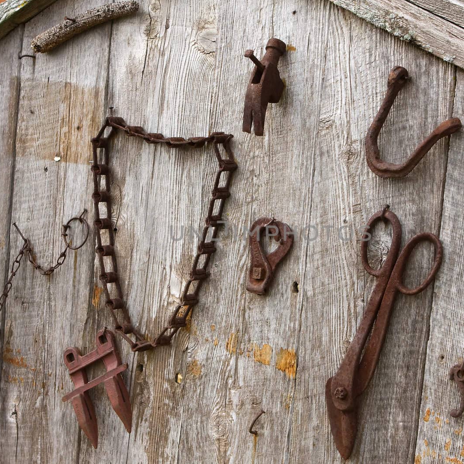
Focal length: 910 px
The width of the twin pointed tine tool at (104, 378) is 0.1 m.
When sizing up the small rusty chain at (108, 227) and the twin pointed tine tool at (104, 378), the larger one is the small rusty chain.
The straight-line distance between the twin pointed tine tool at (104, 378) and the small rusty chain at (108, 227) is 0.2 m.
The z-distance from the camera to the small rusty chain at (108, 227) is 1.3 m.
